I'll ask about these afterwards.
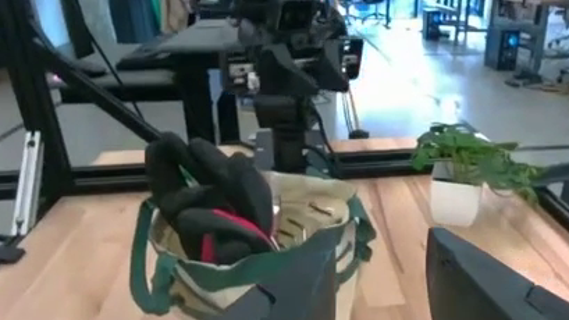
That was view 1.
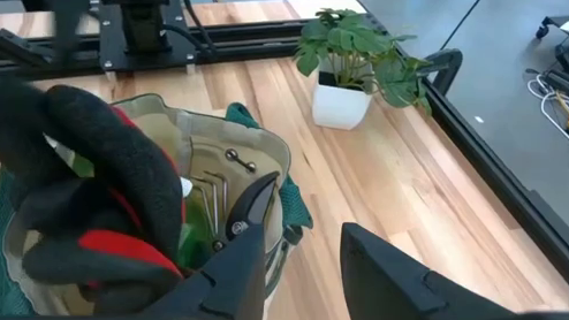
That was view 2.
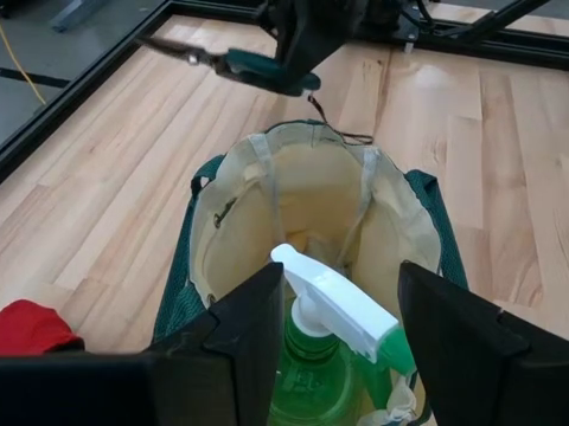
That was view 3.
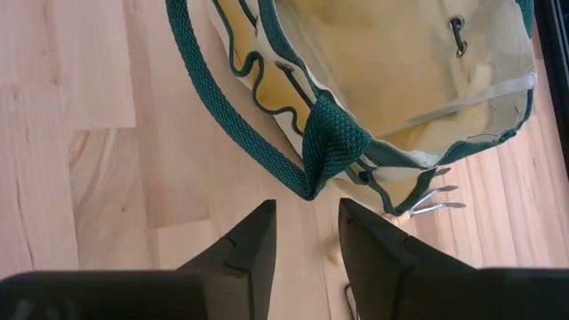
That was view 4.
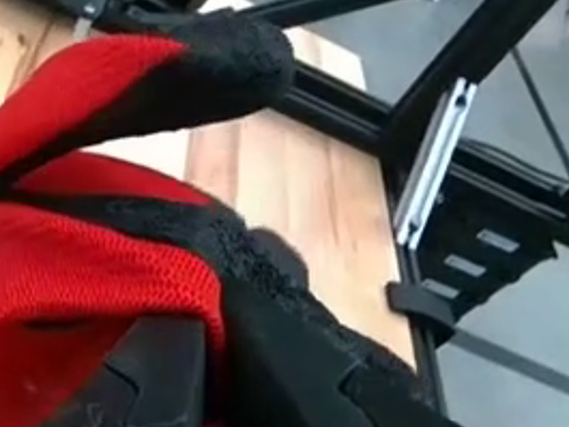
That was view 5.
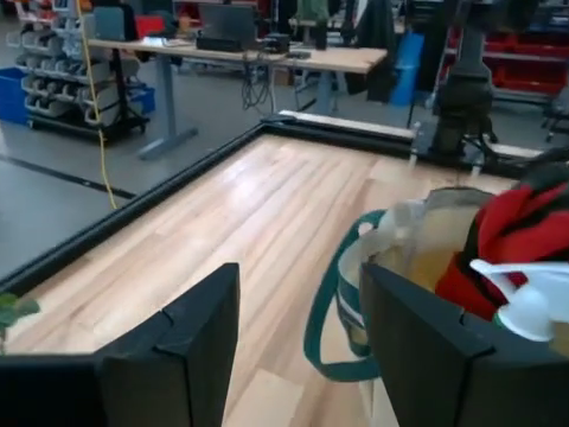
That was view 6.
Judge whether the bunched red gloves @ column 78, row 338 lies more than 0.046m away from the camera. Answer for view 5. Yes.
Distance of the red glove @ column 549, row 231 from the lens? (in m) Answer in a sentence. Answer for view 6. It's 0.204m away.
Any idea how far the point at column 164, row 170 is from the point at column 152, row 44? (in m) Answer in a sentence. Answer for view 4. It's about 0.101m.
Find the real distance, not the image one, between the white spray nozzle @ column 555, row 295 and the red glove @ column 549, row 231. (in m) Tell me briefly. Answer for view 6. Roughly 0.033m.
